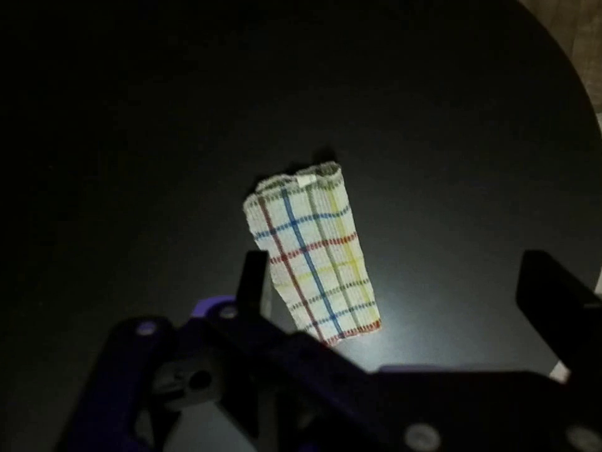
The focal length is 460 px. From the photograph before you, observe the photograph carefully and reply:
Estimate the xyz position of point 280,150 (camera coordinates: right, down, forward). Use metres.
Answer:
(-0.024, -0.089, 0.546)

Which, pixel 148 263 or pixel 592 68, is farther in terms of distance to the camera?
pixel 592 68

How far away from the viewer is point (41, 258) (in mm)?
564

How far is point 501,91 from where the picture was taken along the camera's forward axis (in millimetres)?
553

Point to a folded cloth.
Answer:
(317,257)

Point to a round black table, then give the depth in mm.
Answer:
(459, 157), 586 mm

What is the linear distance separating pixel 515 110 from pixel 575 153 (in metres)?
0.121

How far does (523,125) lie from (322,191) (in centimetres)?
27.0

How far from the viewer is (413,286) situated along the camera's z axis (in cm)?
67.9

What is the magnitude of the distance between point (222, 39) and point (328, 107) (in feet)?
0.444

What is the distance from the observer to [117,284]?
1.965ft

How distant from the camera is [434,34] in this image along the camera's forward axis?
0.508m

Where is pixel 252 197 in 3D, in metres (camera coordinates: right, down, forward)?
(-0.059, -0.035, 0.565)

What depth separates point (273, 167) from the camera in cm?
55.5

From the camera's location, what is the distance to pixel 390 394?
79mm

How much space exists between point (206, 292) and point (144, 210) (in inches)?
5.64

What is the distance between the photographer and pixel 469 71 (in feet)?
1.751

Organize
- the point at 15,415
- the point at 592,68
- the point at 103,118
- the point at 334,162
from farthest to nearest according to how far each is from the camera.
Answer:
the point at 592,68 → the point at 15,415 → the point at 334,162 → the point at 103,118

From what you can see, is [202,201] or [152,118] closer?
[152,118]
